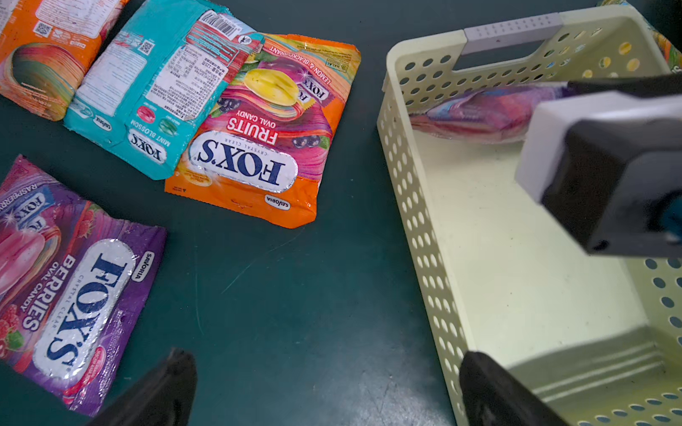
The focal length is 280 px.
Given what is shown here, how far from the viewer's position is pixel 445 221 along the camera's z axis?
0.260 meters

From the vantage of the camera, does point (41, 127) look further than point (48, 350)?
Yes

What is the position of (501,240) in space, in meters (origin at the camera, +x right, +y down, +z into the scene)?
(0.143, 0.023, 0.260)

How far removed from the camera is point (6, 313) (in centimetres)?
19.4

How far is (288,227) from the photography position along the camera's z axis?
0.251 metres

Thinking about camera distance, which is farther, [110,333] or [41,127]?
[41,127]

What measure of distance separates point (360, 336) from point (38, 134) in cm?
34.4

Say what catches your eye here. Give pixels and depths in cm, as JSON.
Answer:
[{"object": "teal mint bag", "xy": [156, 81], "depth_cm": 23.9}, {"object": "orange bag", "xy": [36, 29], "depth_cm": 24.6}]

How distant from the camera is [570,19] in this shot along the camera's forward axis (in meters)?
0.222

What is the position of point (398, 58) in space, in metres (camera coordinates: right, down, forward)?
(0.041, -0.104, 0.203)

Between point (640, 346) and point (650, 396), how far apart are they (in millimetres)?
38

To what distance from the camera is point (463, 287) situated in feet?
0.824

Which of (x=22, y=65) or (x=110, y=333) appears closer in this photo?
(x=110, y=333)

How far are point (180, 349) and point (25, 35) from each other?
11.93 inches

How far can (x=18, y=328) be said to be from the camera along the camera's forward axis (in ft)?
0.631

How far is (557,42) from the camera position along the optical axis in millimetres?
236

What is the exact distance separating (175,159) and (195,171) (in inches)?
0.71

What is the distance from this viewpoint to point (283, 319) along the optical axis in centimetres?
23.9
